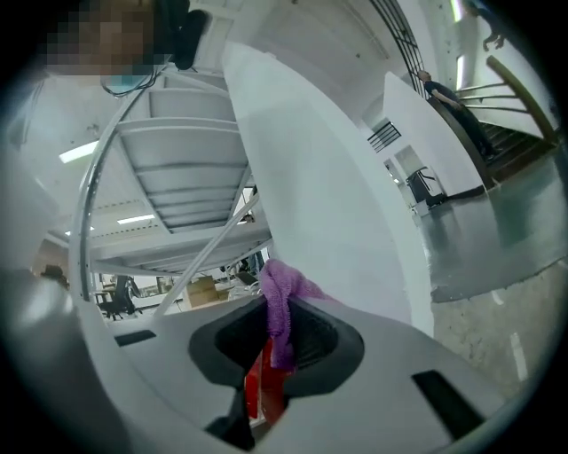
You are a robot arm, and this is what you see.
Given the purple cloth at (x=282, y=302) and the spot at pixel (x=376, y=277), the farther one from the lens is the spot at pixel (x=376, y=277).
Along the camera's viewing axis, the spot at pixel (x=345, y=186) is 13.4 cm out.
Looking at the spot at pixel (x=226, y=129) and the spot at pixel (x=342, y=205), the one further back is the spot at pixel (x=226, y=129).
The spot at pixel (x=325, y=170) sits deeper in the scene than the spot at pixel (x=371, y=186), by 3.8 cm.
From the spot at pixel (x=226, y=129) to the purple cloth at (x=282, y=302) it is 58.1 cm.
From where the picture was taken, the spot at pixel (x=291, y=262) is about 23.8 cm away.
